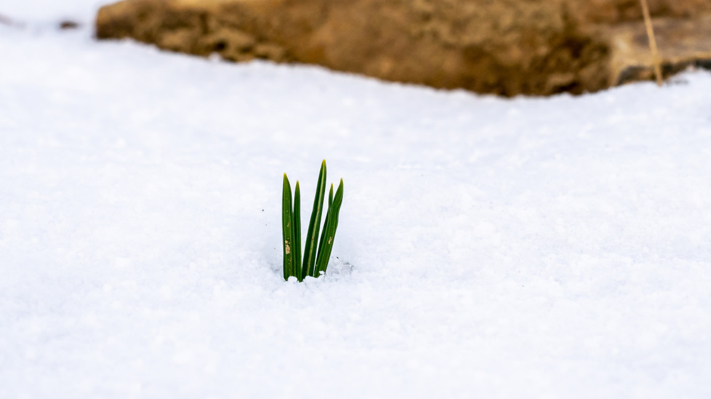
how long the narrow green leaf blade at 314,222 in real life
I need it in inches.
around 1.9 in
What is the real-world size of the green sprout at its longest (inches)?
around 2.0 in
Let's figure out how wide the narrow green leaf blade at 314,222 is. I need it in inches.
around 0.2 in
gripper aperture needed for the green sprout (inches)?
around 0.9 in
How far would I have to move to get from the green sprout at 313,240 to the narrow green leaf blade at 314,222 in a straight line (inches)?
around 0.3 in
